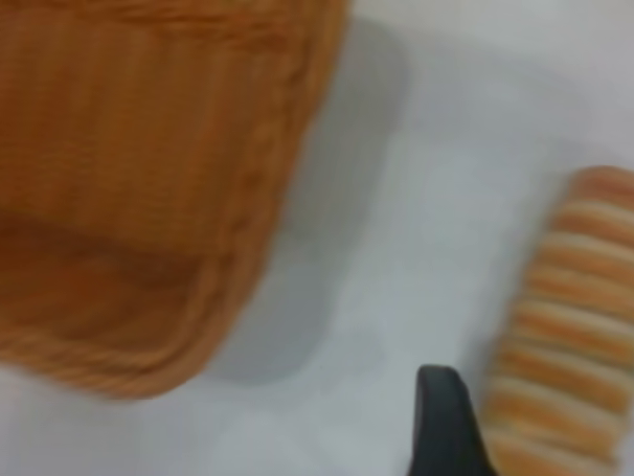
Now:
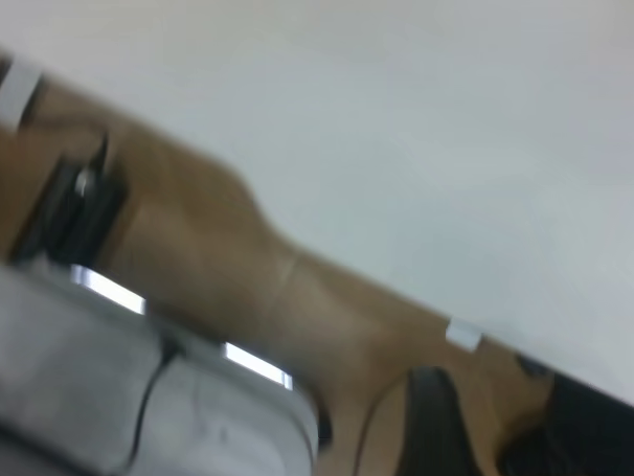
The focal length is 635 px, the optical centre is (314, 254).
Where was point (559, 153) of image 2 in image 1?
out of view
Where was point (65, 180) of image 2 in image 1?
out of view
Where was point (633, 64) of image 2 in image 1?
out of view
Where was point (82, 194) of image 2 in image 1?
out of view
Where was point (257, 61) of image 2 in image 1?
out of view
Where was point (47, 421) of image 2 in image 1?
out of view
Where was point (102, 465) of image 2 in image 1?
out of view
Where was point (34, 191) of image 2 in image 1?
out of view
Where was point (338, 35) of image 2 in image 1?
out of view
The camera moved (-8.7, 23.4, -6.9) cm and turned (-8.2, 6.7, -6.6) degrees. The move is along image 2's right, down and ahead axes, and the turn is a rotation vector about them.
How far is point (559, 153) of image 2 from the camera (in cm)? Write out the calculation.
In image 1: out of view, so can't triangulate
Depth ≈ 37.1 cm
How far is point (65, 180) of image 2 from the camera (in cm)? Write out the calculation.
In image 1: out of view, so can't triangulate
Depth ≈ 39.1 cm
